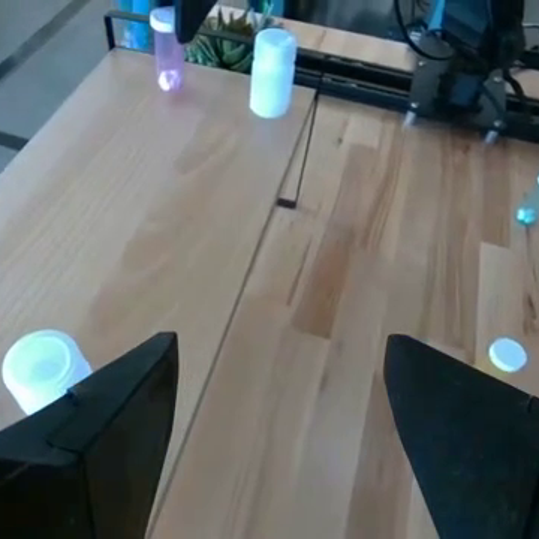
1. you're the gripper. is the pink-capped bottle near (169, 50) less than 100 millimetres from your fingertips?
No.
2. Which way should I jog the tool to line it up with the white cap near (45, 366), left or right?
Left.
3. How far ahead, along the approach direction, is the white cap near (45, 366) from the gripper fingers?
About 79 millimetres.
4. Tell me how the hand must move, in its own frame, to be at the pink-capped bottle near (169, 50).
72 millimetres left, then 91 millimetres up, then 322 millimetres forward.
